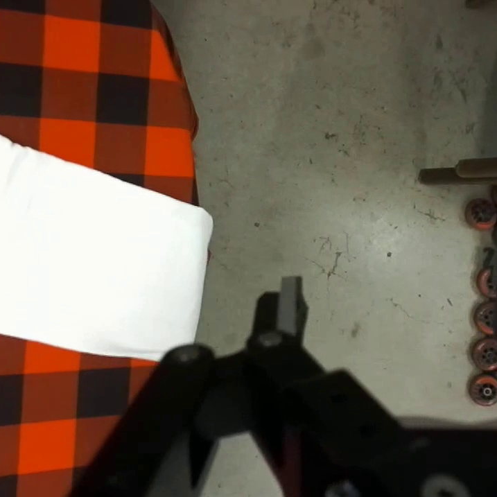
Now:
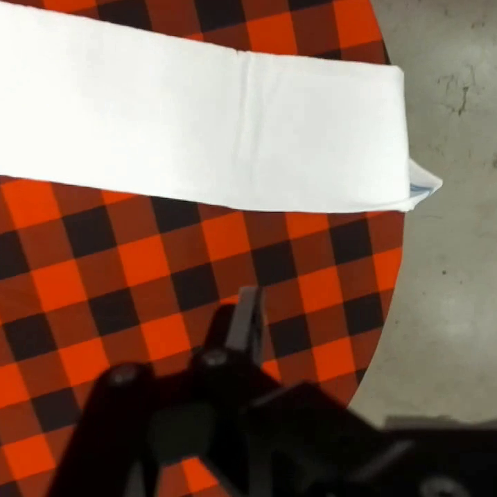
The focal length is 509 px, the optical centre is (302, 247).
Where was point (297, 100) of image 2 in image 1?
[78, 215]
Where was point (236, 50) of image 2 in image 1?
[14, 142]
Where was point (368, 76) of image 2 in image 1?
[170, 212]
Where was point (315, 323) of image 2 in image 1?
[28, 490]
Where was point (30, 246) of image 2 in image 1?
out of view
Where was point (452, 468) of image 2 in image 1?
on the gripper
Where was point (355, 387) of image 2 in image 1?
out of view
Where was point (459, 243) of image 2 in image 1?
hidden
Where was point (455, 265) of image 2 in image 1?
hidden
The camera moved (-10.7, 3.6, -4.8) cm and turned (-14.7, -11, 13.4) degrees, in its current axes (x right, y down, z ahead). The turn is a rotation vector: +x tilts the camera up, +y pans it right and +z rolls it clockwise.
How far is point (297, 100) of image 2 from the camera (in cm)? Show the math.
Same point in image 1: (78, 215)
Lens distortion: small
Corrected for the turn = (78, 215) rotated by (14.7, 11, -13.4) degrees = (164, 128)
Parallax in x = 164 - 297 = -133 px
Pixels from centre = 164 - 302 = -138 px
Depth = (focal length * move right - pixels from centre * move ahead) / parallax = (509 * (-10.7) - (-138) * (-4.8)) / (-133) = (-5446.3 - 662.4) / (-133) = -6108.7 / (-133) = 45.9 cm
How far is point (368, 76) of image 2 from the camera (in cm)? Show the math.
Same point in image 1: (170, 212)
Lens distortion: small
Corrected for the turn = (170, 212) rotated by (14.7, 11, -13.4) degrees = (247, 101)
Parallax in x = 247 - 368 = -121 px
Pixels from centre = 247 - 302 = -55 px
Depth = (focal length * move right - pixels from centre * move ahead) / parallax = (509 * (-10.7) - (-55) * (-4.8)) / (-121) = (-5446.3 - 264) / (-121) = -5710.3 / (-121) = 47.2 cm
